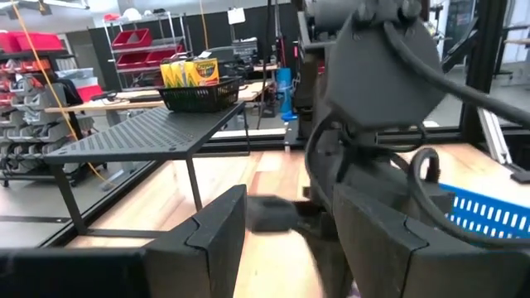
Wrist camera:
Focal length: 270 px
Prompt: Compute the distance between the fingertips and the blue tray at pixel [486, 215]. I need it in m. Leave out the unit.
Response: 0.334

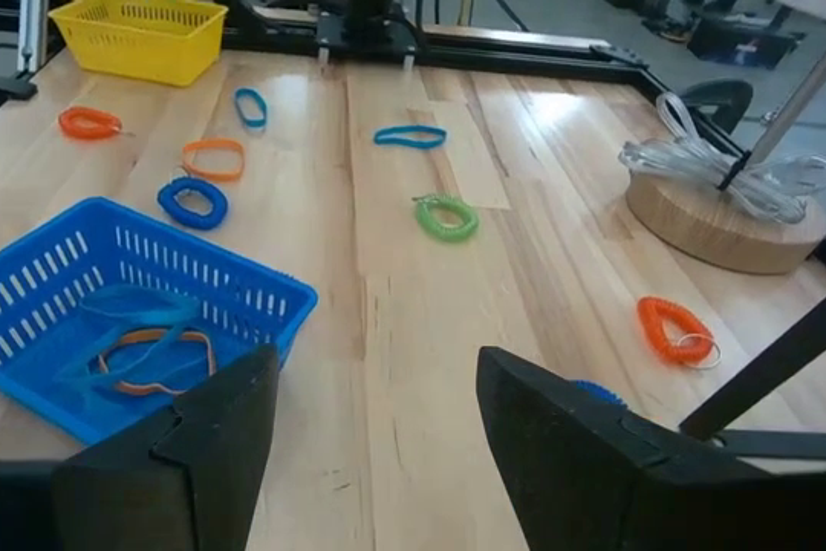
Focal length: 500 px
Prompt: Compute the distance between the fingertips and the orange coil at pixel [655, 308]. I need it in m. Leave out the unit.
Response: 0.306

